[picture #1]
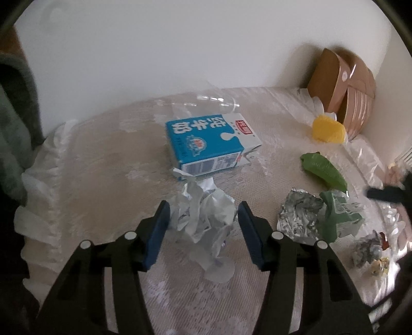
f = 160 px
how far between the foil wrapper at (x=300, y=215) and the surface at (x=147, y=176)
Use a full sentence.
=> The Euclidean distance from the foil wrapper at (x=300, y=215) to the surface at (x=147, y=176) measures 202 millimeters.
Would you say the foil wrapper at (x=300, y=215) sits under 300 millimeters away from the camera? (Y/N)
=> Y
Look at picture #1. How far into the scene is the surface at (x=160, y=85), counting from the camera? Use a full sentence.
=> The image puts the surface at (x=160, y=85) at a depth of 262 millimeters.
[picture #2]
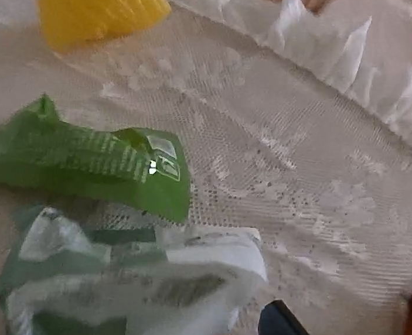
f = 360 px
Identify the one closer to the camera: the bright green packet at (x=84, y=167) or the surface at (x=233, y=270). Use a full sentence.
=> Weighing the bright green packet at (x=84, y=167) against the surface at (x=233, y=270) for camera distance, the nearer is the surface at (x=233, y=270).
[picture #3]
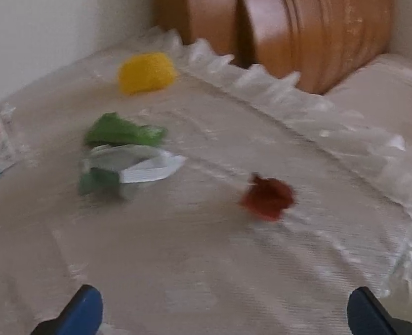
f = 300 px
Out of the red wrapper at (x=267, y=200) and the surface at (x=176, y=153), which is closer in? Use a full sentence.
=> Comparing the red wrapper at (x=267, y=200) and the surface at (x=176, y=153), the smaller distance from the camera belongs to the red wrapper at (x=267, y=200).
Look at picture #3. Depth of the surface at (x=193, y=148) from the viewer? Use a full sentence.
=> From where the picture was taken, the surface at (x=193, y=148) is about 341 millimeters away.
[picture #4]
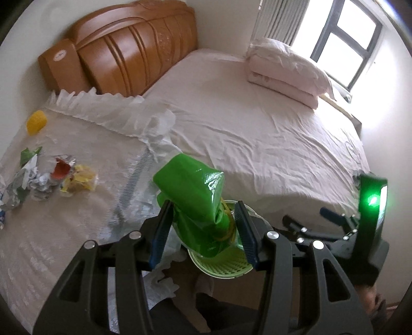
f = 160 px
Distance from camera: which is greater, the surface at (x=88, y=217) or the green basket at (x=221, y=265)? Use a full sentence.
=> Between the surface at (x=88, y=217) and the green basket at (x=221, y=265), the object deeper in the scene is the green basket at (x=221, y=265).
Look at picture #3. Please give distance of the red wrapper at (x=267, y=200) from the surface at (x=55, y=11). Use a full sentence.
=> A straight line from the red wrapper at (x=267, y=200) to the surface at (x=55, y=11) would be 471 millimeters long.
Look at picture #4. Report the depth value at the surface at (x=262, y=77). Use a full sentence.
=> The camera sees the surface at (x=262, y=77) at a depth of 973 millimeters.
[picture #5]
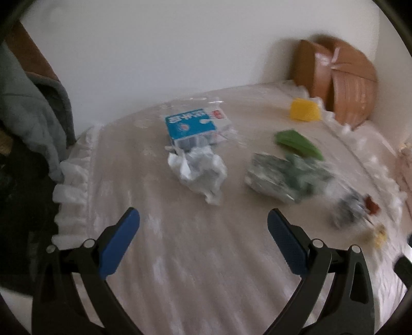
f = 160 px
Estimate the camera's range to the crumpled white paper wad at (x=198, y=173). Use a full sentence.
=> The distance between the lens and the crumpled white paper wad at (x=198, y=173) is 217 millimeters.
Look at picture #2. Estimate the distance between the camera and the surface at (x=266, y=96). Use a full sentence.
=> The camera's distance to the surface at (x=266, y=96) comes out to 220 millimeters.
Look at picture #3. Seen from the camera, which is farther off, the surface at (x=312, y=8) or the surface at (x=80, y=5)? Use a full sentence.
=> Comparing the surface at (x=80, y=5) and the surface at (x=312, y=8), the more distant object is the surface at (x=312, y=8).
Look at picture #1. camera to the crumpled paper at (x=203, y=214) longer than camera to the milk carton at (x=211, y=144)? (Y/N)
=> N
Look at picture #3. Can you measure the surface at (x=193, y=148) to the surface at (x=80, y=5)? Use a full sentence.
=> A straight line from the surface at (x=193, y=148) to the surface at (x=80, y=5) would be 369 millimeters long.
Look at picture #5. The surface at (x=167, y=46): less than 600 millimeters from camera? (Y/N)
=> Y
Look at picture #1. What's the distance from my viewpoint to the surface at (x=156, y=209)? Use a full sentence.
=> The distance between the lens and the surface at (x=156, y=209) is 164 millimeters.
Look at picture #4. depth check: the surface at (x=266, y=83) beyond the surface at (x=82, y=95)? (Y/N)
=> Y
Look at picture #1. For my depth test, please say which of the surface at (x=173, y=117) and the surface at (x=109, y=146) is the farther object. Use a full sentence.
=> Comparing the surface at (x=173, y=117) with the surface at (x=109, y=146), the object at greater depth is the surface at (x=173, y=117).
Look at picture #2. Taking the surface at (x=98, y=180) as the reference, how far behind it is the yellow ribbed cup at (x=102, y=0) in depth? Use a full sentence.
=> The depth of the yellow ribbed cup at (x=102, y=0) exceeds that of the surface at (x=98, y=180) by 55 millimeters.
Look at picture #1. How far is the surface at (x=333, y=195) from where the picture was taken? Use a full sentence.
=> Judging by eye, the surface at (x=333, y=195) is 158 millimeters from the camera.
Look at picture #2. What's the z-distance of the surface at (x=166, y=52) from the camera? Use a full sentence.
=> In camera coordinates, the surface at (x=166, y=52) has a depth of 233 millimeters.
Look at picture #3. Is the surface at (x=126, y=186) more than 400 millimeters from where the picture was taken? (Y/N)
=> N
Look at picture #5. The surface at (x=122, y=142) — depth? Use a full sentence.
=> Judging by eye, the surface at (x=122, y=142) is 304 millimeters from the camera.
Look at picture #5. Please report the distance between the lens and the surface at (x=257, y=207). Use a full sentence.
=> Measured from the camera, the surface at (x=257, y=207) is 210 millimeters away.
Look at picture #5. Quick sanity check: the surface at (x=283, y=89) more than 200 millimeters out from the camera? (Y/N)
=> Y
